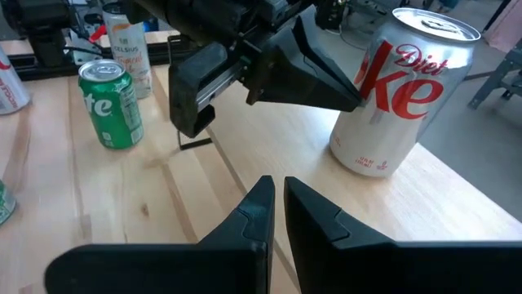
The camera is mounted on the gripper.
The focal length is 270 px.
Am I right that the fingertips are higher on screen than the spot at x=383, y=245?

Yes

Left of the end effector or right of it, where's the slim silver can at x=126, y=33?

Left

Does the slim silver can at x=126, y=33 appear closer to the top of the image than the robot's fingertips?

Yes

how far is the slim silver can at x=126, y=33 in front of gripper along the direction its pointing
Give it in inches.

14.2 in

